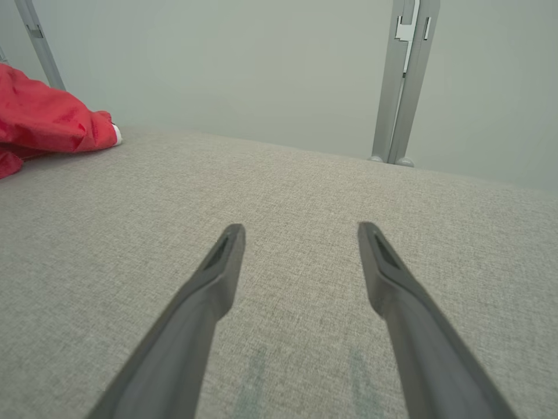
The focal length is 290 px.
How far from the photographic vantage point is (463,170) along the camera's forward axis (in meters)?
0.525

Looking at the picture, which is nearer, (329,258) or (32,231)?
(329,258)

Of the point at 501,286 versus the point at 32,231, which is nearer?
the point at 501,286

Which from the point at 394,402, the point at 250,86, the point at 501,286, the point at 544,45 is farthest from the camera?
the point at 250,86

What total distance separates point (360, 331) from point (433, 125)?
48.9 centimetres

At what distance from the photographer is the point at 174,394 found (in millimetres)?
58

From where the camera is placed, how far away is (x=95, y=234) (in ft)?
0.676

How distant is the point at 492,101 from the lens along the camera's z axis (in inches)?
17.74

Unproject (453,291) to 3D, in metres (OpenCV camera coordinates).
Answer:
(0.096, 0.046, 0.154)

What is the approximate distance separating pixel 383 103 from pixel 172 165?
1.335ft

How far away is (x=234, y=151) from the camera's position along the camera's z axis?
0.318m

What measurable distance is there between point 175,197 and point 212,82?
47.4 cm

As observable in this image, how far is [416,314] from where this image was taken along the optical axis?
0.070 m

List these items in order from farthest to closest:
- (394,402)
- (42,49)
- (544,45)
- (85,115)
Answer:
1. (42,49)
2. (544,45)
3. (85,115)
4. (394,402)

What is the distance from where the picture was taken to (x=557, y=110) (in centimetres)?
41.7

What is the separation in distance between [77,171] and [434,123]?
0.542 m

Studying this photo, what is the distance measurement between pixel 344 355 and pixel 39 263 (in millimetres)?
194

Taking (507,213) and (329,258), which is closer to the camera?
(329,258)

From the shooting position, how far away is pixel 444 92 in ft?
1.552

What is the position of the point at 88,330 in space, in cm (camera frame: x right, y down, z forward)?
(-9.5, 6.1, 14.5)

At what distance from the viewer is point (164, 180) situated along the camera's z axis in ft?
0.868

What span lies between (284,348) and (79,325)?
0.105 metres

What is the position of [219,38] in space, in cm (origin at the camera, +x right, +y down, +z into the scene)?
(-11.9, -34.1, 56.9)
